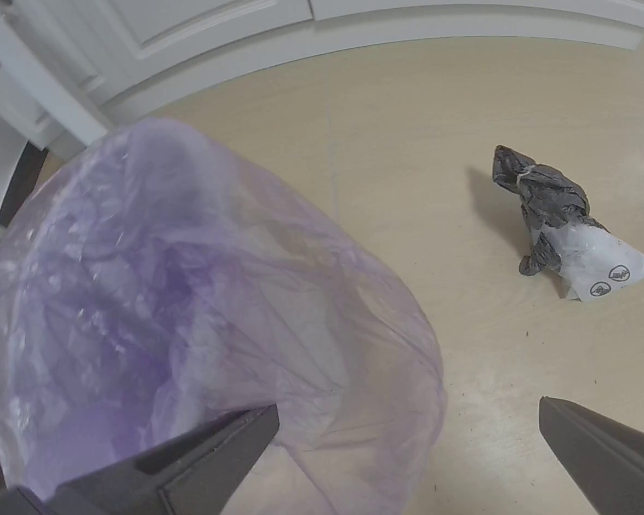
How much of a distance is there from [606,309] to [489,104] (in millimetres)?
365

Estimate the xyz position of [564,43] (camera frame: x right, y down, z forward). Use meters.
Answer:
(0.502, -0.501, 0.387)

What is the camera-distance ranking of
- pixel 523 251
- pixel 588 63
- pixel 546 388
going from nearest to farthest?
pixel 546 388 < pixel 523 251 < pixel 588 63

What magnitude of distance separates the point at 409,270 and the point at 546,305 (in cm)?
17.5

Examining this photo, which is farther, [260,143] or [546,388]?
[260,143]

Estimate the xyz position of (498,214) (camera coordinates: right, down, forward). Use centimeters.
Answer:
(22.4, -5.8, 31.7)

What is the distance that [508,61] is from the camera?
0.40 metres

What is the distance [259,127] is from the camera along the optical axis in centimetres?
48.7

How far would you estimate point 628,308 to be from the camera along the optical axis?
0.22 m

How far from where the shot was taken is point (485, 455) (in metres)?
0.23

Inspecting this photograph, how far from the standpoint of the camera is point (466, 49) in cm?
43.7

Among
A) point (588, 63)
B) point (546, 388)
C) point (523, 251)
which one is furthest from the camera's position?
point (588, 63)

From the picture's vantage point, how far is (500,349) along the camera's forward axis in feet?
0.87

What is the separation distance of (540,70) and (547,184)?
0.40 metres

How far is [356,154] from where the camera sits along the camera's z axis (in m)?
0.41

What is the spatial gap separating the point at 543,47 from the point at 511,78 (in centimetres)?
17.0

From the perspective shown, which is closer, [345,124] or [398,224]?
[398,224]

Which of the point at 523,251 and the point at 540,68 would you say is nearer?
the point at 523,251

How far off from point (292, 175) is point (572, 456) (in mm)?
434

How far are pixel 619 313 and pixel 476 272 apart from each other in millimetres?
206

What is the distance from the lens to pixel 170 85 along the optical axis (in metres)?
0.56

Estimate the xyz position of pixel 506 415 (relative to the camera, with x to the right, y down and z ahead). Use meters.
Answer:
(0.192, 0.177, 0.240)

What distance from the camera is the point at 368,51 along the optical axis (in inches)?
19.48
